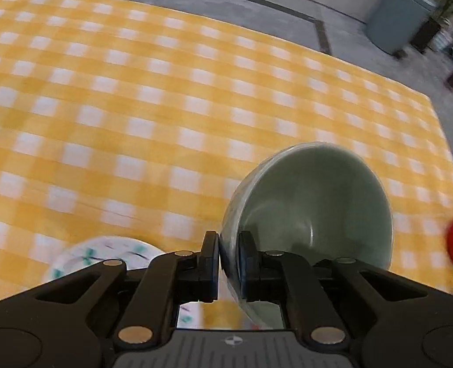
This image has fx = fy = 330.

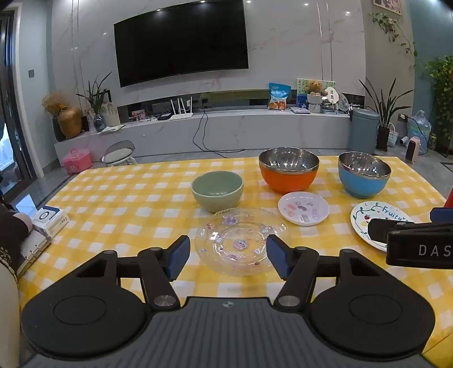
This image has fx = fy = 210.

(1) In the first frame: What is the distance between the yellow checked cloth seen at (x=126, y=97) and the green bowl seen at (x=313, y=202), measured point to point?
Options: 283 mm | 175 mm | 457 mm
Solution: 283 mm
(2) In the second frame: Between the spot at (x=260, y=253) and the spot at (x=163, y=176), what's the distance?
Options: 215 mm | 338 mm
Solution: 338 mm
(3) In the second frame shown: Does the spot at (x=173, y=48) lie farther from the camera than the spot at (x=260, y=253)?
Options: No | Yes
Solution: Yes
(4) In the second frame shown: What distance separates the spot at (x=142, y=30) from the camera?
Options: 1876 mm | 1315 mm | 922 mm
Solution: 1315 mm
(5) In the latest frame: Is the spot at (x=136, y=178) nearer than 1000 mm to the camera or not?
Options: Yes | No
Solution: Yes
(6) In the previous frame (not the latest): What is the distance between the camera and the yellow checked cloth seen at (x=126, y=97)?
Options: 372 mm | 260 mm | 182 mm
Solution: 372 mm
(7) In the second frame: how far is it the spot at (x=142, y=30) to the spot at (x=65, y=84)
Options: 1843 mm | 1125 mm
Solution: 1125 mm
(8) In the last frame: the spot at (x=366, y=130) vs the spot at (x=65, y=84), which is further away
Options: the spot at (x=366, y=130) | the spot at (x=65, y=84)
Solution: the spot at (x=65, y=84)
